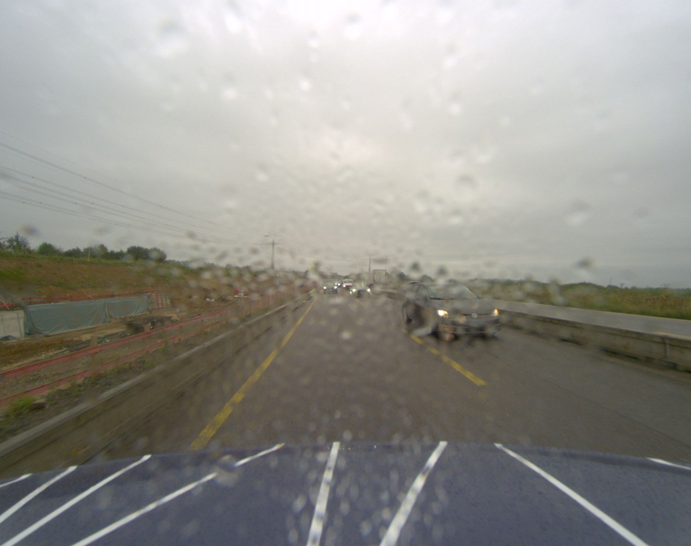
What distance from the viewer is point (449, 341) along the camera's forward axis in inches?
328

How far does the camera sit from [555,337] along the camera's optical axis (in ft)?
26.1

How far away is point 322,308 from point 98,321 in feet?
111

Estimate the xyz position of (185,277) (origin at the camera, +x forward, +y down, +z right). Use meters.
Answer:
(69.51, 0.94, -35.89)

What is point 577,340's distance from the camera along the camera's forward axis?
7.19m

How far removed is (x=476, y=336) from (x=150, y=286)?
5870 centimetres

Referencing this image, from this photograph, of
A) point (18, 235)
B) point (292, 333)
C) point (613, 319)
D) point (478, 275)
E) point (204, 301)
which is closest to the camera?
point (292, 333)

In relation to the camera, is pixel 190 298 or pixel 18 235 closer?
pixel 190 298

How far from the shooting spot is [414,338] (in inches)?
354

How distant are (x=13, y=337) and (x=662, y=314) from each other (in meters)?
45.1

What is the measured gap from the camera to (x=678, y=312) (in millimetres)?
13933

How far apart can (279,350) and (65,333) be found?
3556cm

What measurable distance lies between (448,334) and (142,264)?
68594 mm

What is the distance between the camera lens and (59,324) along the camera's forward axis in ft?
105

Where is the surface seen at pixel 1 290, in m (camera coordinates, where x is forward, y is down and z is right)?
(30.28, 1.73, -34.06)

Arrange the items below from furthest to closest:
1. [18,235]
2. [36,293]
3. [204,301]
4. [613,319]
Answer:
[18,235] → [204,301] → [36,293] → [613,319]

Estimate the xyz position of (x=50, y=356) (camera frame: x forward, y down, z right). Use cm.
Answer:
(2046, 560, -1979)

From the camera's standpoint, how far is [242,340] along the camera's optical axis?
736 centimetres

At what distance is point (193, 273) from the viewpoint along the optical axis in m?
76.6

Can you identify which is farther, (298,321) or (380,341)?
(298,321)

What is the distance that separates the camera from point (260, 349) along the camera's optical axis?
25.7 feet

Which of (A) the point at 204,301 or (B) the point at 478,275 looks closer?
(B) the point at 478,275

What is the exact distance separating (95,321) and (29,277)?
8054mm
